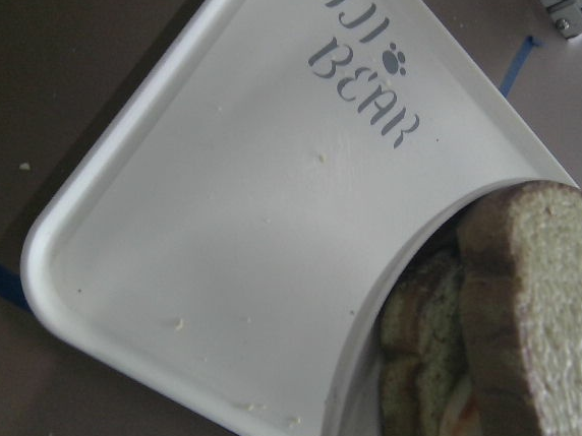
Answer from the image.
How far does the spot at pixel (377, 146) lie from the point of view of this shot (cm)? Approximately 29 centimeters.
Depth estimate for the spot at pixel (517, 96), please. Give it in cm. Estimated at 36 centimeters.
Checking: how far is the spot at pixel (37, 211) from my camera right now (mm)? I'd say 197 millimeters.
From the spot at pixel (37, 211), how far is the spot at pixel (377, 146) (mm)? About 187 millimeters, straight-line.
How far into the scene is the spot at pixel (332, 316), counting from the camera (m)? It's about 0.26 meters away.
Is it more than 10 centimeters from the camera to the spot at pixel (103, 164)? Yes.
